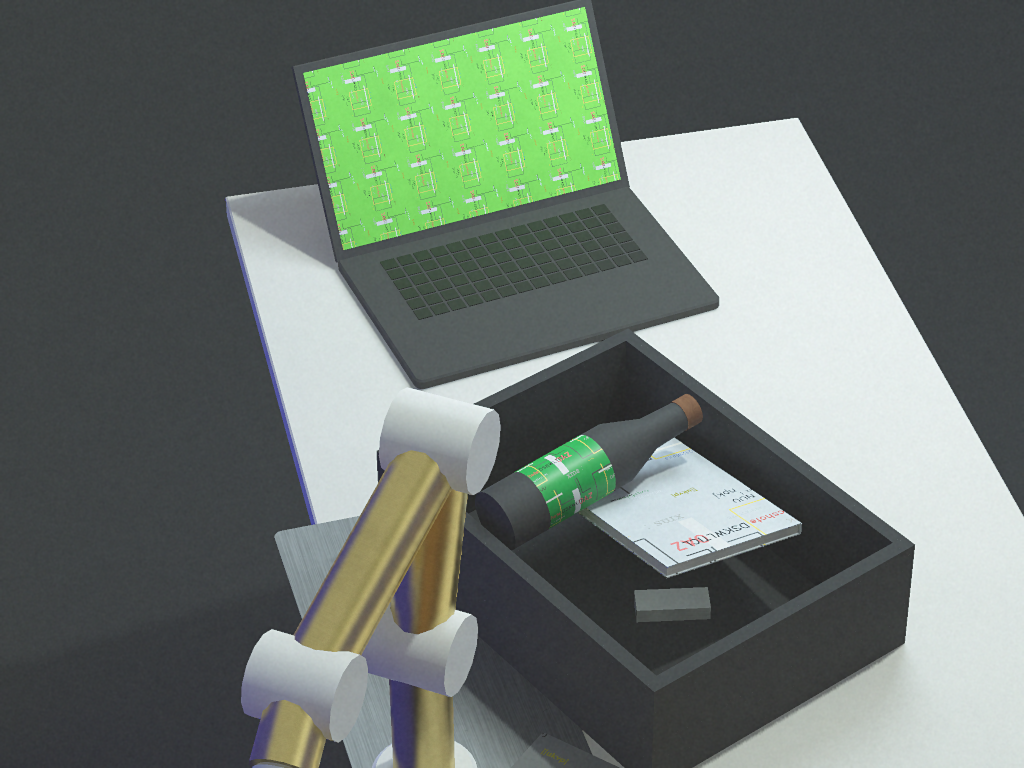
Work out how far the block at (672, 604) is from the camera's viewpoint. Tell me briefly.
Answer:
8.7 ft, roughly.
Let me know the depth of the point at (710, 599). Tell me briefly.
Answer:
The depth is 8.8 ft.
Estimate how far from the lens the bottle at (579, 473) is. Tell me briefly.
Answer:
8.6 ft.
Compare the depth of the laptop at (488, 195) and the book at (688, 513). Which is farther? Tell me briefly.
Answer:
That's the laptop.
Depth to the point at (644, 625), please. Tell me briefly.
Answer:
Looks like 8.7 ft.
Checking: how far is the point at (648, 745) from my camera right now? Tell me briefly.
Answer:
I'd estimate 8.1 ft.
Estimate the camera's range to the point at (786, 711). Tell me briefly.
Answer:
Maybe 8.5 ft.
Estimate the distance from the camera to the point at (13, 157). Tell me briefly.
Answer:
Around 15.6 ft.
